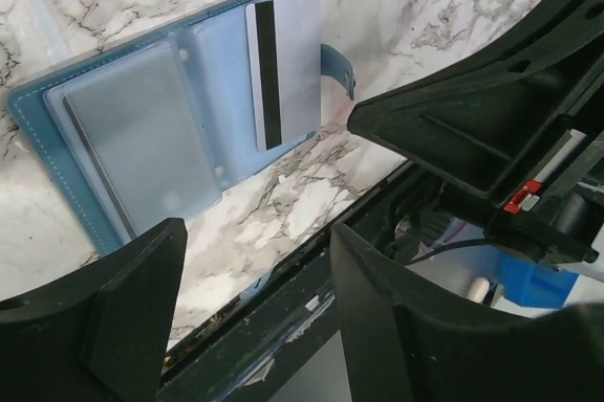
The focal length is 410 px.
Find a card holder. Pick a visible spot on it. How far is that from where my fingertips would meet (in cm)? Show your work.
Where the fingertips would meet: at (253, 233), depth ~ 14.9 cm
Card holder: at (141, 130), depth ~ 19.7 cm
Forward = object depth - fingertip depth = 19.7 - 14.9 = 4.8 cm
Right of the fingertips ~ -5.6 cm
Down from the fingertips ~ -4.4 cm
Total distance = sqrt(forward**2 + right**2 + down**2) = sqrt(4.8**2 + (-5.6)**2 + (-4.4)**2) = 8.6 cm
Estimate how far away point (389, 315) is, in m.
0.072
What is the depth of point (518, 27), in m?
0.200
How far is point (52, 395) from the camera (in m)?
0.065
